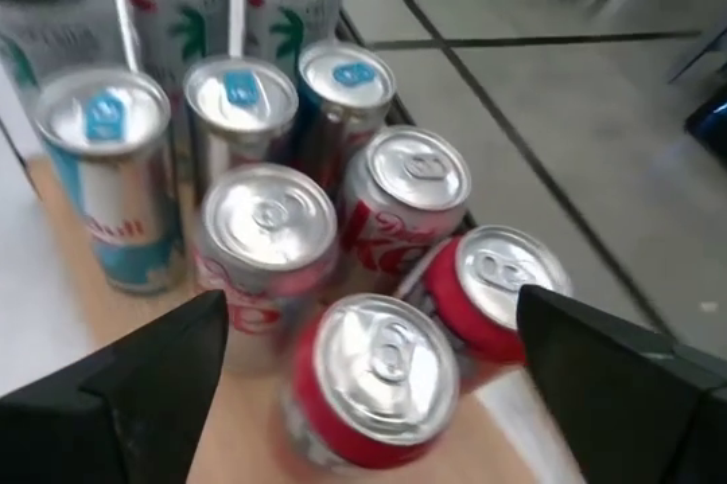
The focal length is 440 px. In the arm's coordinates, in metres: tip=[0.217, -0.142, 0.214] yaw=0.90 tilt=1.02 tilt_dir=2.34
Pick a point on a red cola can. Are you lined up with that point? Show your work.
Red cola can: at (372, 389)
Spot straight below the gripper: (321, 388)
Offset right in the image ≈ 0.017 m
Offset up in the image ≈ -0.001 m
Image right, in the arm's axes = (cos(yaw), sin(yaw)) = (cos(0.90), sin(0.90)) = (0.622, 0.783)
Image up, in the arm's axes = (-sin(yaw), cos(yaw)) = (-0.783, 0.622)
Move = offset right × image right + offset up × image up = 0.017 × (0.622, 0.783) + (-0.001) × (-0.783, 0.622) = (0.011, 0.013) m
Target = tip + move = (0.217, -0.142) + (0.011, 0.013) = (0.228, -0.129) m
Distance to move = √(0.011² + 0.013²) = 0.017 m
Lined up (within 0.02 m)? 0.017 < 0.02, so yes
